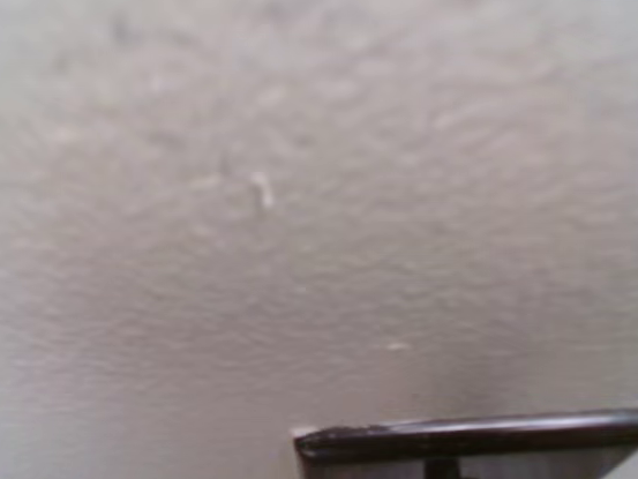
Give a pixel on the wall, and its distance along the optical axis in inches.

(x=283, y=180), 2.9 inches

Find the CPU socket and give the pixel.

not in the image

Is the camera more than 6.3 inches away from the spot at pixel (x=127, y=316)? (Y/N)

N

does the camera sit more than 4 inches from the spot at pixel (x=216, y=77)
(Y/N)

N

